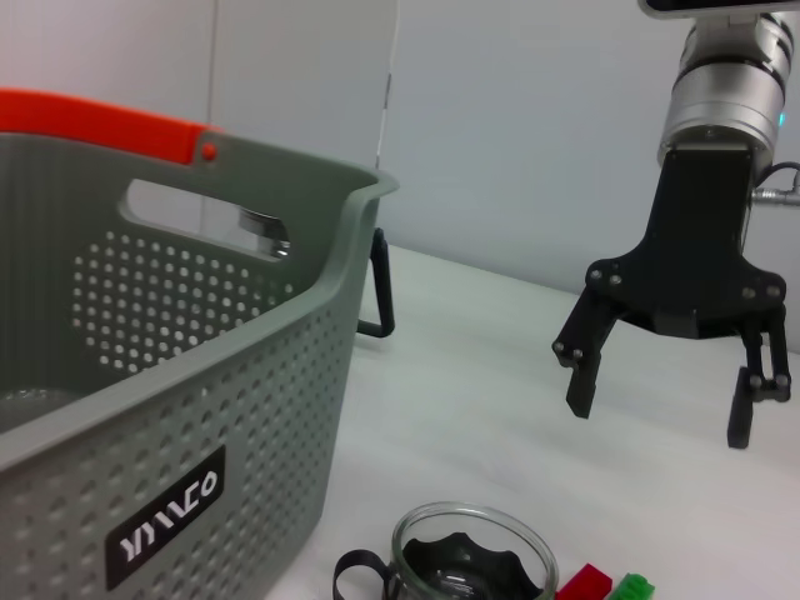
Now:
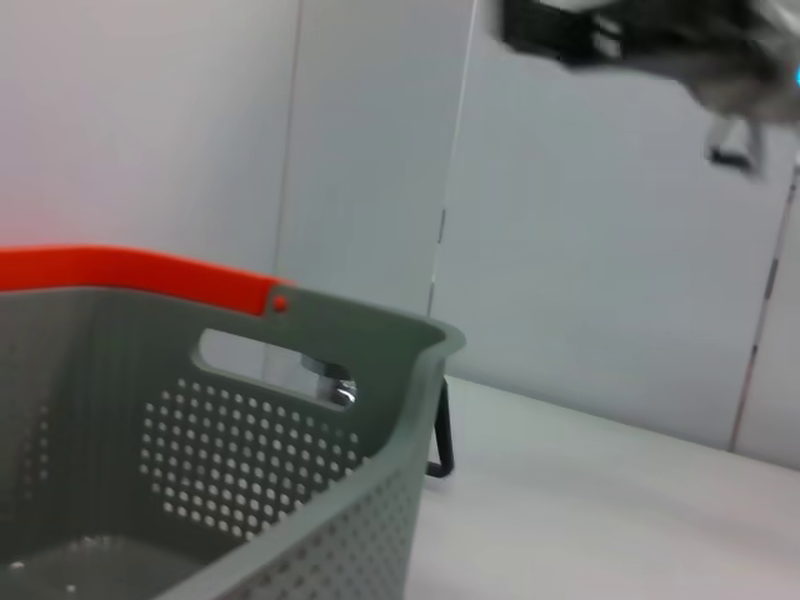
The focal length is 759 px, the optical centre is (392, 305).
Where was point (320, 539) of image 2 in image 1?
[246, 365]
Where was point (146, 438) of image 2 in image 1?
[77, 292]
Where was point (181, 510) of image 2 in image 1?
[118, 363]
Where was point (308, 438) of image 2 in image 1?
[243, 289]
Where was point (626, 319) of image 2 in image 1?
[568, 188]
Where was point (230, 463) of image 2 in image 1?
[165, 316]
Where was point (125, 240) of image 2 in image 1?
[43, 86]
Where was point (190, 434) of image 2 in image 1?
[122, 287]
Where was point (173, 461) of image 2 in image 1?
[106, 315]
